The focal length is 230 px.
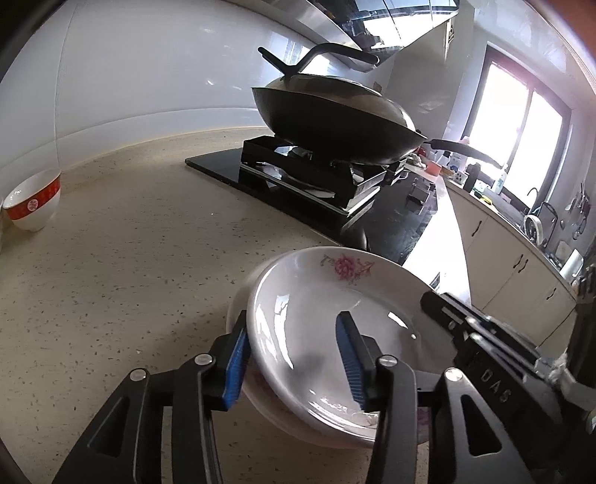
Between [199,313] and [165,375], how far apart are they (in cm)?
9.1

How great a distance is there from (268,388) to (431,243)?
0.350 m

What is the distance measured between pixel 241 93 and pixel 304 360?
1.890 ft

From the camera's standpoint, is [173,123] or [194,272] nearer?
[194,272]

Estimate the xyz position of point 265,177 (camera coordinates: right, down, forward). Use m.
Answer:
(-0.045, -0.124, 0.346)

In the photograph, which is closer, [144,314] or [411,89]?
[144,314]

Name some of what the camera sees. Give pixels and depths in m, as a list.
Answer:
- wok (335, 123): 0.230 m
- flowered plate (313, 329): 0.142 m
- speckled beige bench (112, 268): 0.161 m

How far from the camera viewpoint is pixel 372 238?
28.7cm

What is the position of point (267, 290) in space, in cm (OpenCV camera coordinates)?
(-1.5, 2.0, 13.1)

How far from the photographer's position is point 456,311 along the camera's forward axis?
0.388 feet

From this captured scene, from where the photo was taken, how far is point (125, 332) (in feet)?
0.410

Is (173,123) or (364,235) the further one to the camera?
(173,123)

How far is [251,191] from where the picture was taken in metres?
0.311

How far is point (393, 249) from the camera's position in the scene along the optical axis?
28.0 centimetres

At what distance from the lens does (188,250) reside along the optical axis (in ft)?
0.668

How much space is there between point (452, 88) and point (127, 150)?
175.2cm

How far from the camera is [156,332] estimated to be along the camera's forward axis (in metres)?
0.134

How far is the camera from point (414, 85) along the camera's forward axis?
3.566 ft
